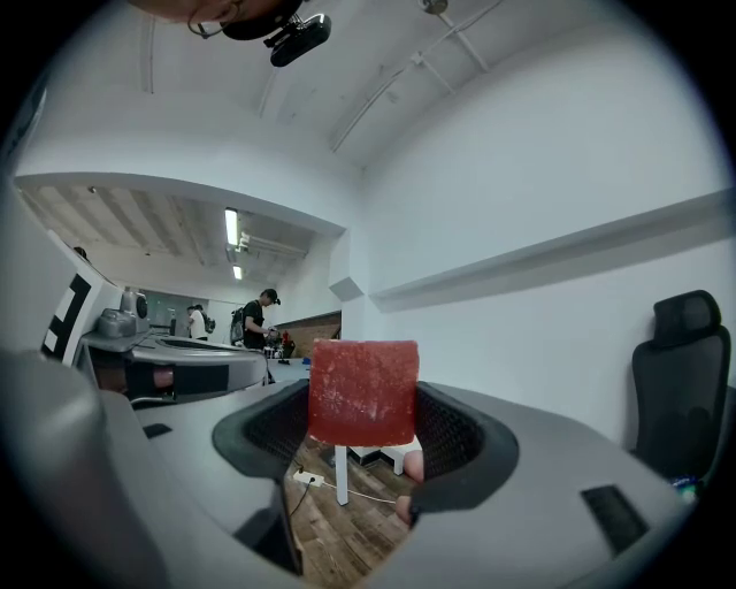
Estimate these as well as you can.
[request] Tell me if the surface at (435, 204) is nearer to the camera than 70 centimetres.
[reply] no
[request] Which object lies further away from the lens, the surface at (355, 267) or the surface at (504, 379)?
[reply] the surface at (355, 267)
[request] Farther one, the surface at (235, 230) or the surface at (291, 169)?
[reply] the surface at (235, 230)
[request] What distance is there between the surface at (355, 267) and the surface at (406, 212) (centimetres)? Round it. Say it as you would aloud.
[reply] fifty-nine centimetres
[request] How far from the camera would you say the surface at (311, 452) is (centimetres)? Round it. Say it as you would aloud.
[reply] one hundred twenty-six centimetres
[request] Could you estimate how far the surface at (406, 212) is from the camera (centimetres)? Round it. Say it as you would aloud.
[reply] one hundred twenty centimetres
